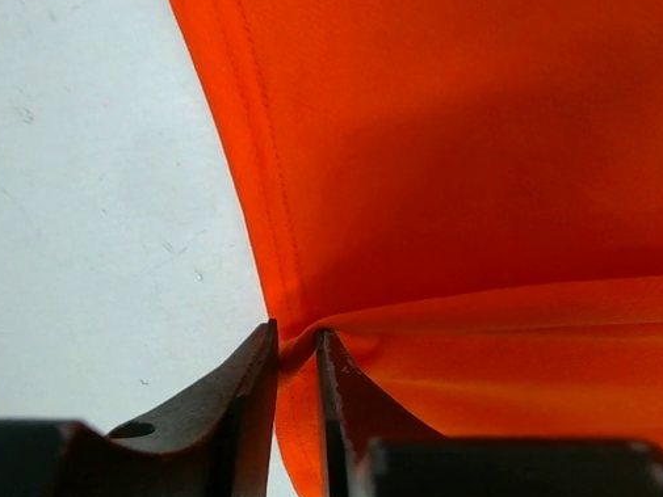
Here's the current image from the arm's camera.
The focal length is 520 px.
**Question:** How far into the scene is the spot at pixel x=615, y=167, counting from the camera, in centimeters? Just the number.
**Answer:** 13.6

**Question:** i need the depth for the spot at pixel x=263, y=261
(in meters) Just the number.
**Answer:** 0.170

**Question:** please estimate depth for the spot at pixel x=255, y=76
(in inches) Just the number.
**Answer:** 5.8

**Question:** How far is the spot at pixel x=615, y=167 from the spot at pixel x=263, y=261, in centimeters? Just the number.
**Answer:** 10.5

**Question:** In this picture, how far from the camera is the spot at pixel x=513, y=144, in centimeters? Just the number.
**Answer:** 13.9

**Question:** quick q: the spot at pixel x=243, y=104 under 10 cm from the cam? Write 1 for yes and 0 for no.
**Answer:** 0

